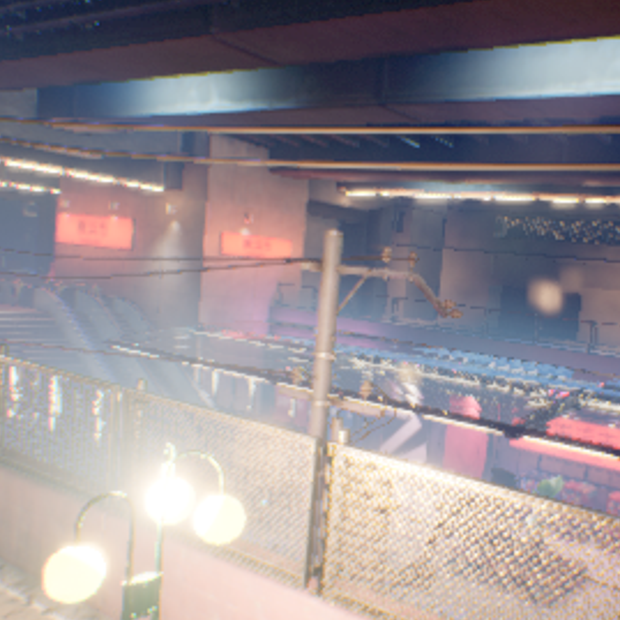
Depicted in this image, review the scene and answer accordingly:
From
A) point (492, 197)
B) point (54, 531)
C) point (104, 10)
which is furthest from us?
point (492, 197)

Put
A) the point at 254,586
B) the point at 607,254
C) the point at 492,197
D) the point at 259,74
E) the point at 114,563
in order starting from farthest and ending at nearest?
the point at 607,254
the point at 492,197
the point at 259,74
the point at 114,563
the point at 254,586

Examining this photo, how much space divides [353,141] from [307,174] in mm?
3437

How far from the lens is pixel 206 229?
36428 mm

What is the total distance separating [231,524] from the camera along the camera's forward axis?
14.4 feet

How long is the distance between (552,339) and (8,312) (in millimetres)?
31825

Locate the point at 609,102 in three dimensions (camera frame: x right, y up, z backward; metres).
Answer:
(6.80, 4.70, -15.82)

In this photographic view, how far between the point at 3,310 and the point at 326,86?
69.5 feet

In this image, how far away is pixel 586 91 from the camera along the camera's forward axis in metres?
15.5

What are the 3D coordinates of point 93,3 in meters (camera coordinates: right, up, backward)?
(-4.59, 6.86, -18.39)

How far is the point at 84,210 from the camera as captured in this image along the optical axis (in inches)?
1704

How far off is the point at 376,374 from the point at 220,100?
15.4m

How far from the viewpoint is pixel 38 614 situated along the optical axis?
7607 millimetres

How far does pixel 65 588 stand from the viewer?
4033mm

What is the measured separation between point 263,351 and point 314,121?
61.0 feet

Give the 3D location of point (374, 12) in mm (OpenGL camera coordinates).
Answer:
(1204, 5023, -12779)

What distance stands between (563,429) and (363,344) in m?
8.96

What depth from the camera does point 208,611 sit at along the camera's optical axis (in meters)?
6.49

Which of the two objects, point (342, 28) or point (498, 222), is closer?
point (342, 28)

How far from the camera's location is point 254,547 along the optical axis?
6709mm

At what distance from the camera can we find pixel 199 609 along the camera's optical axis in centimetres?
657

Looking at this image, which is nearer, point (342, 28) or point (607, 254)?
point (342, 28)

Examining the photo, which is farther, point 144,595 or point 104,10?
point 104,10
